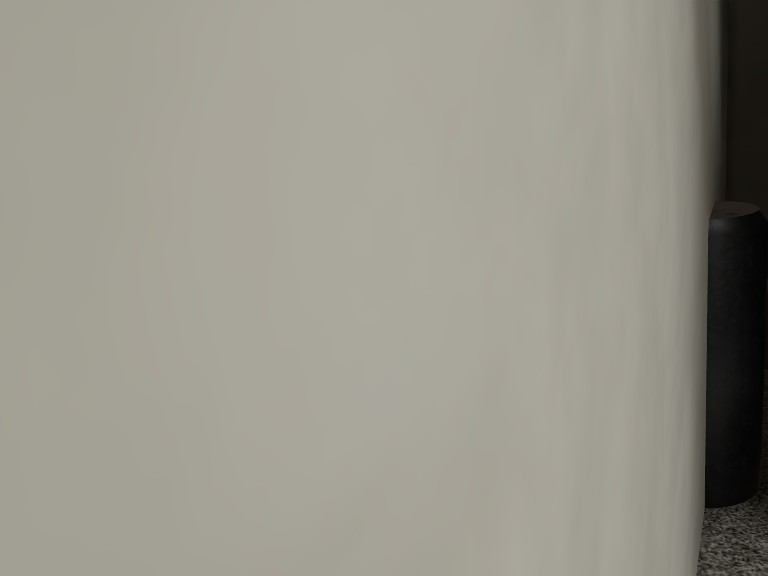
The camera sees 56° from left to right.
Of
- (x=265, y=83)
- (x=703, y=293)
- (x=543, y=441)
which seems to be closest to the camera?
(x=265, y=83)

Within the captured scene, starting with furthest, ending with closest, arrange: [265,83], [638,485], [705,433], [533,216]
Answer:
[705,433] > [638,485] > [533,216] > [265,83]

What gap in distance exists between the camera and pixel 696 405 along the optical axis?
206.0 cm

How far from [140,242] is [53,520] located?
0.066 meters

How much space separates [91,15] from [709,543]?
2683 millimetres

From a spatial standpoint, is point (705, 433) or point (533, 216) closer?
point (533, 216)

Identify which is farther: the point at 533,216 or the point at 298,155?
the point at 533,216

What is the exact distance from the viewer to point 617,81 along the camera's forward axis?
771 mm

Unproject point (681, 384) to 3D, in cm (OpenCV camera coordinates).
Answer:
(65.7, 21.3, 159.0)

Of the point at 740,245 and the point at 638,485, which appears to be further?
the point at 740,245

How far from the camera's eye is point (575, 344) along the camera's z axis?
0.620m

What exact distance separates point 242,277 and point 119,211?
4.9 centimetres

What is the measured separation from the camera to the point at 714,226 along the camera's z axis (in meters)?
2.369

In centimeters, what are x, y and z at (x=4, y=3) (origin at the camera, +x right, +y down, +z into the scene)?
(-7.6, -5.7, 14.4)

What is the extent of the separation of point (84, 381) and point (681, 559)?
184.5 cm

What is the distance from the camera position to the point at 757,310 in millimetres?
2468

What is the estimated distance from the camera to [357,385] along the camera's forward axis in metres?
0.277

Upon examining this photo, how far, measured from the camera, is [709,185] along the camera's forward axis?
2358 millimetres

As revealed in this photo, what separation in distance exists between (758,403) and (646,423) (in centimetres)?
179.7

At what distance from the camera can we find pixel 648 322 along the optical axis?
1054 mm

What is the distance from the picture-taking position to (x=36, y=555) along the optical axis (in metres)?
0.154

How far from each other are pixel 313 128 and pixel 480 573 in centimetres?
28.6

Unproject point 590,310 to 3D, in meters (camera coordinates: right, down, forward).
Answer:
(0.193, 0.021, 0.673)
